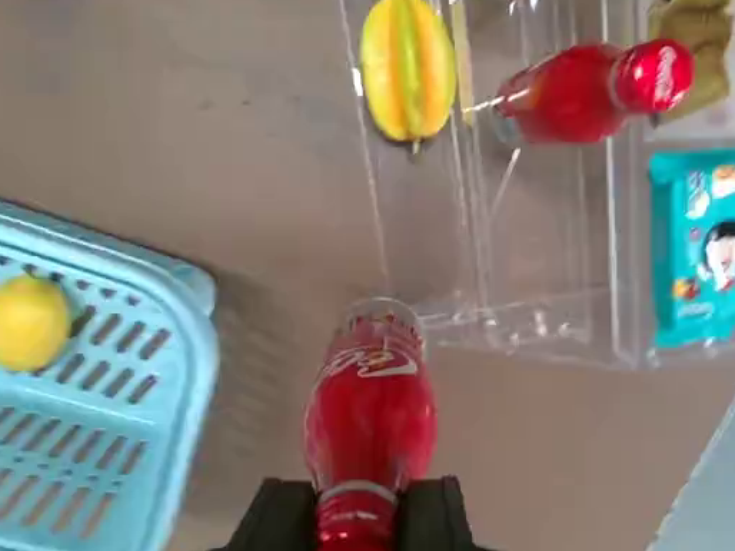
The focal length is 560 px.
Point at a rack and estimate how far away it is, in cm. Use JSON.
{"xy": [565, 332], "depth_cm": 53.3}
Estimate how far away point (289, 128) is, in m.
0.461
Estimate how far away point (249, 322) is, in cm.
50.6
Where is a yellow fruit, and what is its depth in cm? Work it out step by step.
Position in the image: (26, 319)
Edges: (25, 274), (25, 371)
Apparent size = 371 - 274 = 97 px
Physical size: about 8.0 cm
Distance = focal length * physical size / apparent size = 560 * 8.0 / 97 = 46.2 cm
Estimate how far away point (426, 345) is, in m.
0.527
